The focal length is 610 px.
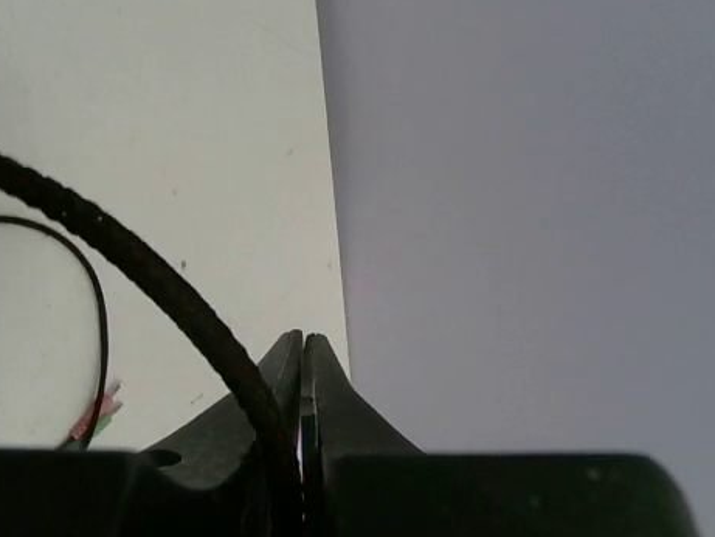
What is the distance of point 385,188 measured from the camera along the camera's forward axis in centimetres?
60.4

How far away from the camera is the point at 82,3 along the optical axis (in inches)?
14.28

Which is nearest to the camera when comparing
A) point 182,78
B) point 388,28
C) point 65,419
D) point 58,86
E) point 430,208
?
point 58,86

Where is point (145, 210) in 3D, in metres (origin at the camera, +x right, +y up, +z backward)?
(-0.149, 0.041, -0.419)

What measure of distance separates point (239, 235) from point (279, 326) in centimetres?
10.6

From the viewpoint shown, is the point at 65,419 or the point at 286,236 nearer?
the point at 65,419

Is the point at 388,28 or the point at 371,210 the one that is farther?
the point at 371,210

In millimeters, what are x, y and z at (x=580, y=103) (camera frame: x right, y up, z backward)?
(176, 130, -488)

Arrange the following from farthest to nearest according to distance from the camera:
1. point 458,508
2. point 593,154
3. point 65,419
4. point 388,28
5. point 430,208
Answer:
1. point 430,208
2. point 388,28
3. point 593,154
4. point 65,419
5. point 458,508

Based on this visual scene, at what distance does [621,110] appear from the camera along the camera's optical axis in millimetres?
476

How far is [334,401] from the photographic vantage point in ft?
0.319

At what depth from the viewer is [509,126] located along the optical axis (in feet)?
1.716

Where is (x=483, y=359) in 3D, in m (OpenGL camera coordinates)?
(0.125, -0.091, -0.612)

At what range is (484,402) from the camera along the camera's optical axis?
62.7 centimetres

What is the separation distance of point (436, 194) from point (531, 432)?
0.255m

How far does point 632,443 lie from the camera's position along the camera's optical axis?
22.05 inches

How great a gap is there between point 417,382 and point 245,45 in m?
0.383

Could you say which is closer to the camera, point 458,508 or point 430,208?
point 458,508

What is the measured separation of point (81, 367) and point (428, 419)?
15.67 inches

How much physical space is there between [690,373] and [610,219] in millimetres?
145

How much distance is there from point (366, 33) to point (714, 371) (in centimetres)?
41.6

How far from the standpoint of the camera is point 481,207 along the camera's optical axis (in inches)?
22.04

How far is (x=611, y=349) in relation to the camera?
1.776 feet
